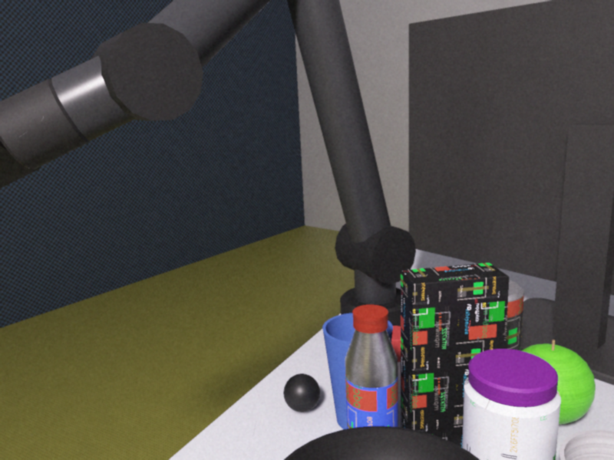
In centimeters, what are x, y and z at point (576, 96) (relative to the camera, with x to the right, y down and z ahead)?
(32.1, -15.9, 62.1)

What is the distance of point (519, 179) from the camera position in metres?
0.694

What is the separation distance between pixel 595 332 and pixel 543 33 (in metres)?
0.370

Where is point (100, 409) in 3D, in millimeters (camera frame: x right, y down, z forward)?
(-712, 619, 1789)

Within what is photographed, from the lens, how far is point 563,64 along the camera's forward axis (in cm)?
62.3

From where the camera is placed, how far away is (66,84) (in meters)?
0.436

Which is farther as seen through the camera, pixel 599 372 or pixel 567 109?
pixel 567 109

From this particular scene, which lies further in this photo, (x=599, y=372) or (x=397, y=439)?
(x=599, y=372)

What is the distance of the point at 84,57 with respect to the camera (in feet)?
8.628

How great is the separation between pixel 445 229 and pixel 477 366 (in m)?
0.421

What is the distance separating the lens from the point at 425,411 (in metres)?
0.471

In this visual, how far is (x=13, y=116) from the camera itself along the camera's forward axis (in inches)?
16.86

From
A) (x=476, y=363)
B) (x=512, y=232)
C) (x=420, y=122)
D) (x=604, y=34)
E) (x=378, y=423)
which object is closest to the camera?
(x=476, y=363)

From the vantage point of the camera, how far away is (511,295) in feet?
1.833

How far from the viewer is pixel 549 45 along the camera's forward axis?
631 millimetres

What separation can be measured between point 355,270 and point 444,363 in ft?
0.981

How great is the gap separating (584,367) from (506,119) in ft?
1.114
